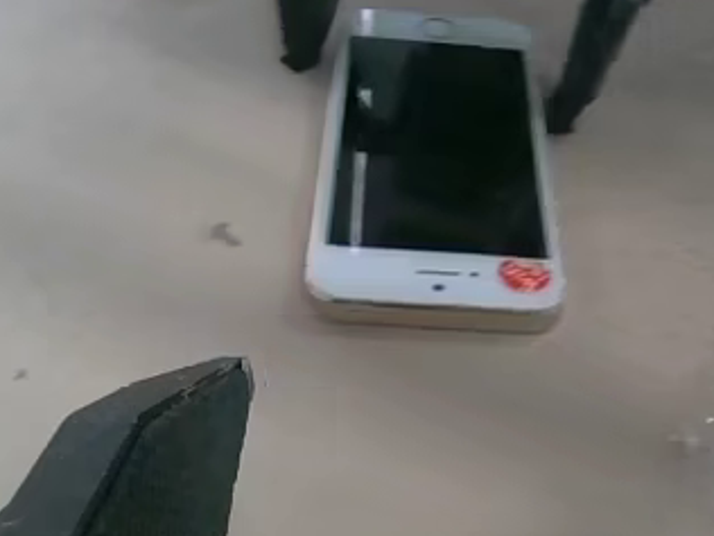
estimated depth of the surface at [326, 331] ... 173 millimeters.
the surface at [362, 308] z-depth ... 177 millimeters.
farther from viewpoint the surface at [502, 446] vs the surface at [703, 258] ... The surface at [703, 258].
